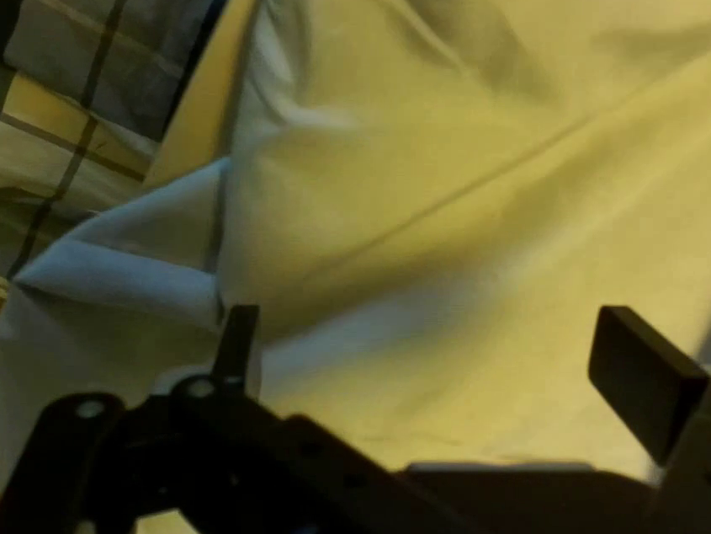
Depth of the spot at pixel [376, 372] from the viewer in inches?
=> 8.9
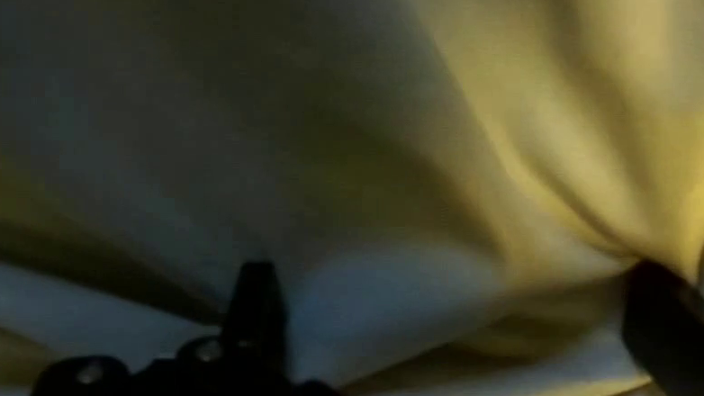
Depth of the spot at pixel [387, 178] from the viewer in inches?
=> 5.3
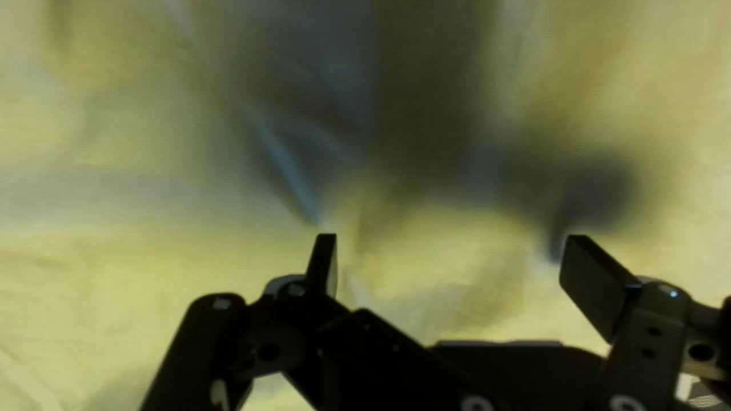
Depth of the spot at pixel [655, 163] from the viewer in inches?
=> 6.7
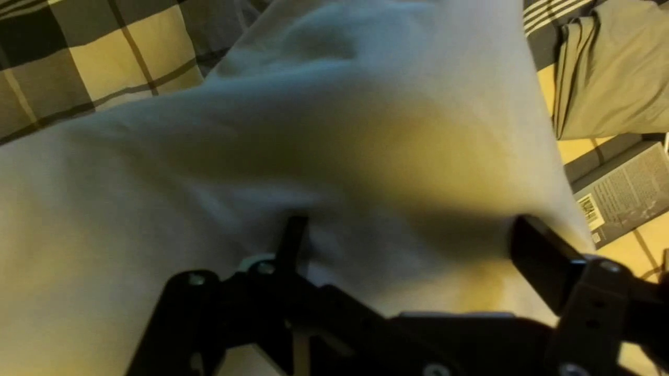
Depth of the spot at pixel [612, 87] from the viewer in inches?
=> 22.9
